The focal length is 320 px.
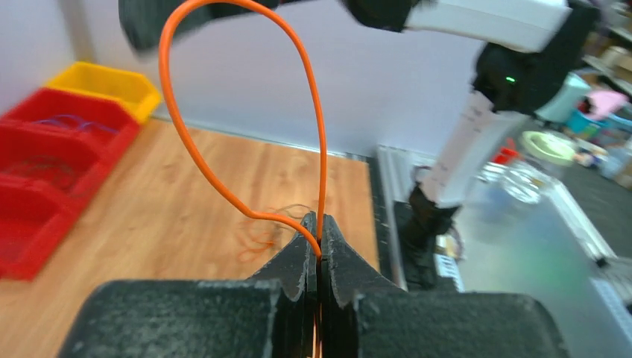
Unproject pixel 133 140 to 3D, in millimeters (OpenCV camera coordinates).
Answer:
(-404, -89, 685)

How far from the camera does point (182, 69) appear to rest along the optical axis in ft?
2.439

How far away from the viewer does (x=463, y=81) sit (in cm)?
76.2

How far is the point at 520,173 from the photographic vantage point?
827 mm

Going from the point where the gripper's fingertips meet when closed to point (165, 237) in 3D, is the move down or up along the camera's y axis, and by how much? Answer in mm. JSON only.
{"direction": "down", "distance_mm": 77}

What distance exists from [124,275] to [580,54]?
2.170 ft

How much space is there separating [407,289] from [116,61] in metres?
0.798

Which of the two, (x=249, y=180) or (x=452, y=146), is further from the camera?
(x=249, y=180)

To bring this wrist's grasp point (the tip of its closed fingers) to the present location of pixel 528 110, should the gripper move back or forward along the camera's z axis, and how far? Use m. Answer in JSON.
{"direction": "forward", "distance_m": 0.245}

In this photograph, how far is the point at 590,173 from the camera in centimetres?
279.5

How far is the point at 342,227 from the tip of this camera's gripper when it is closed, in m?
0.514

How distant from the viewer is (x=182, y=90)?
2.553 ft

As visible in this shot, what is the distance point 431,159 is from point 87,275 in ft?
2.629

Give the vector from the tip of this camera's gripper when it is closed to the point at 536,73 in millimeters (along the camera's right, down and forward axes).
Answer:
(242, -139, 209)

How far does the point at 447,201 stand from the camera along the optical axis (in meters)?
0.541

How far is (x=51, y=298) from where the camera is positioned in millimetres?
442

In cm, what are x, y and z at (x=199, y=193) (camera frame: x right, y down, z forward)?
(-24.1, 2.3, 63.2)

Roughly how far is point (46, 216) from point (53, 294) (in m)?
0.130

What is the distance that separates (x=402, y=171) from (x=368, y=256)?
0.974 ft

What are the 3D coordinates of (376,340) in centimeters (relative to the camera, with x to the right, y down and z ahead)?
(0.5, 1.6, 3.1)

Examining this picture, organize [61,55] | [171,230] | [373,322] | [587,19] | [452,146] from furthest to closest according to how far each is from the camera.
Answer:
[61,55], [171,230], [452,146], [587,19], [373,322]

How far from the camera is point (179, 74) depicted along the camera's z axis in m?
0.753

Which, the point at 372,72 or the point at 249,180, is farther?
the point at 372,72

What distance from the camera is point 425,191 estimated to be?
564 millimetres

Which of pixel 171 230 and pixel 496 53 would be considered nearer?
pixel 496 53

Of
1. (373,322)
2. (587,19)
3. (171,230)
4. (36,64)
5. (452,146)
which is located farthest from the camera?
(36,64)

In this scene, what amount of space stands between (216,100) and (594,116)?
11.591 feet
